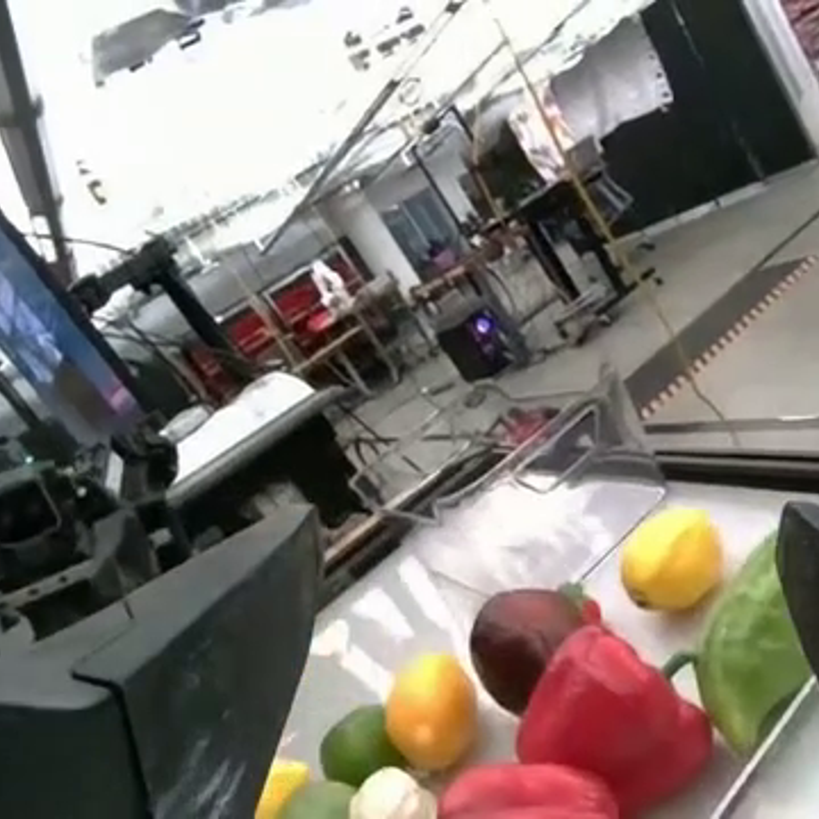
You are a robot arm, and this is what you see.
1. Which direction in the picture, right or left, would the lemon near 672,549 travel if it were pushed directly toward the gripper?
left
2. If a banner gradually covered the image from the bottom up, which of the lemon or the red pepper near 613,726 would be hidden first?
the red pepper
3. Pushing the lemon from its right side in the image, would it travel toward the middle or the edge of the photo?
the middle
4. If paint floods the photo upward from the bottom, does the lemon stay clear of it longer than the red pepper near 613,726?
yes
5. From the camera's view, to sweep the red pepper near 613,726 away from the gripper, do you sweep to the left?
no
